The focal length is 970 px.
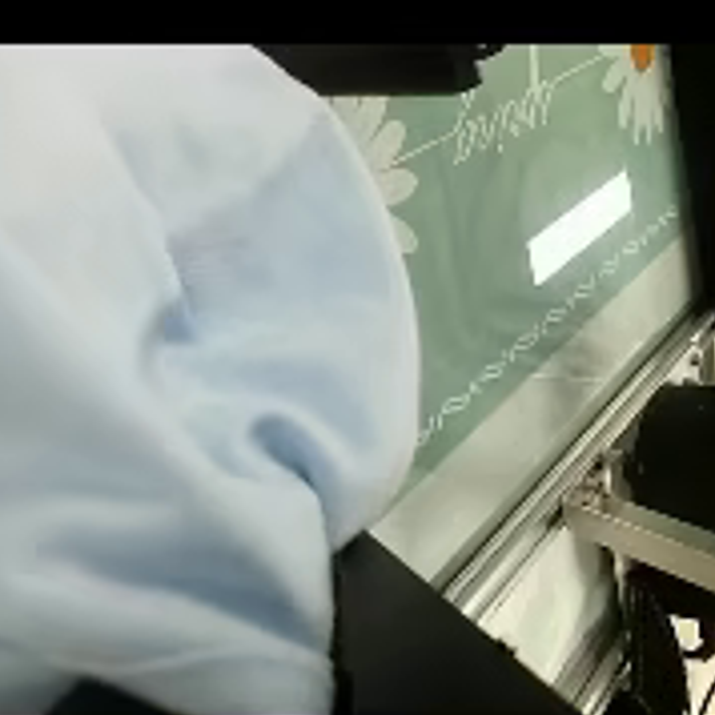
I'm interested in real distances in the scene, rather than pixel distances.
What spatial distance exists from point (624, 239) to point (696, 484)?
150 millimetres

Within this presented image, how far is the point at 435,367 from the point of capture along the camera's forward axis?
1.375 feet

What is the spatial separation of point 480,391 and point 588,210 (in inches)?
5.75

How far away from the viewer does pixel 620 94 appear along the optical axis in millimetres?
563

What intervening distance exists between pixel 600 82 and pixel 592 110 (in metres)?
0.019

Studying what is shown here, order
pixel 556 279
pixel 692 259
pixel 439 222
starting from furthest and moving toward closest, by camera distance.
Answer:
pixel 692 259
pixel 556 279
pixel 439 222

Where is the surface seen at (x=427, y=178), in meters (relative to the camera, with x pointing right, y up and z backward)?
(0.029, 0.075, -0.410)

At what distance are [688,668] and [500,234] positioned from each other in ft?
1.065

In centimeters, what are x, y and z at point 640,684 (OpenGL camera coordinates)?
(15.9, -18.4, -54.0)

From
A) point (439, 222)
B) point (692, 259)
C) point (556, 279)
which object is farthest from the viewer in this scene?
point (692, 259)

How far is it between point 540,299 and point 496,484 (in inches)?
3.85

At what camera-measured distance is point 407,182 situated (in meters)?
0.398

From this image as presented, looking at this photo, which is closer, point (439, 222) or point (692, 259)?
point (439, 222)

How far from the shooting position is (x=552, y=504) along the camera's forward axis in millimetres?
491

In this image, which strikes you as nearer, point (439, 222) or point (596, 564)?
point (439, 222)

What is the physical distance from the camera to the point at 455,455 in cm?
43.5

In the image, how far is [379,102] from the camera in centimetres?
38.0

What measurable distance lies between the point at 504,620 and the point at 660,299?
0.836 feet

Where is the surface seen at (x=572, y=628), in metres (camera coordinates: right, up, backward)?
(0.120, -0.152, -0.537)

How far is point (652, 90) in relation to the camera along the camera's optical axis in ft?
1.964

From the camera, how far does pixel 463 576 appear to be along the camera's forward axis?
442 millimetres

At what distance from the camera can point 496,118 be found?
0.453 metres

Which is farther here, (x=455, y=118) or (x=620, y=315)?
(x=620, y=315)
